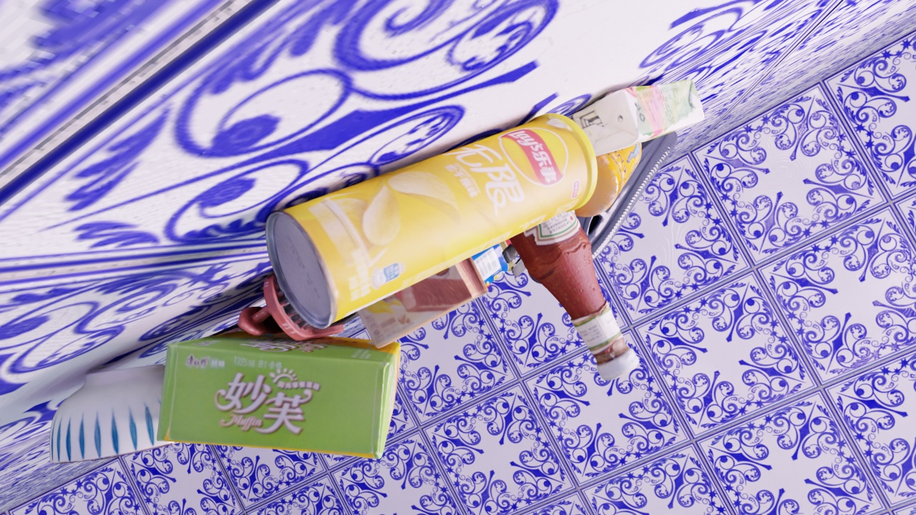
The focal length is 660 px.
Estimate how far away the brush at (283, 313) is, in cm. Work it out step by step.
Opposite edges: (266, 277), (343, 331)
True size parallel to the image plane ≈ 8.0 cm
Apparent size = √((343 - 266)² + (331 - 277)²) = 94 px
Distance = focal length · true size / apparent size = 660 · 8.0 / 94 = 56.2 cm
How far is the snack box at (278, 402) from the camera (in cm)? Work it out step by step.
Opposite edges: (163, 380), (395, 399)
True size parallel to the image plane ≈ 19.5 cm
Apparent size = √((395 - 163)² + (399 - 380)²) = 233 px
Distance = focal length · true size / apparent size = 660 · 19.5 / 233 = 55.2 cm
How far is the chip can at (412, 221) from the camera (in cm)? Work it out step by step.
Opposite edges: (276, 277), (596, 161)
True size parallel to the image plane ≈ 21.3 cm
Apparent size = √((596 - 276)² + (277 - 161)²) = 340 px
Distance = focal length · true size / apparent size = 660 · 21.3 / 340 = 41.3 cm
